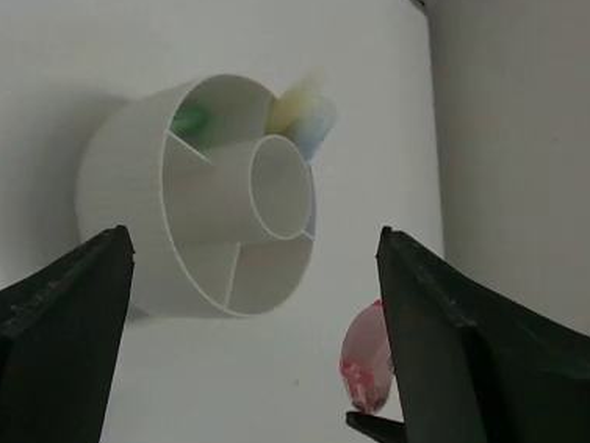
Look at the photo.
lateral correction for the pink marker ... 3.3 centimeters to the right.
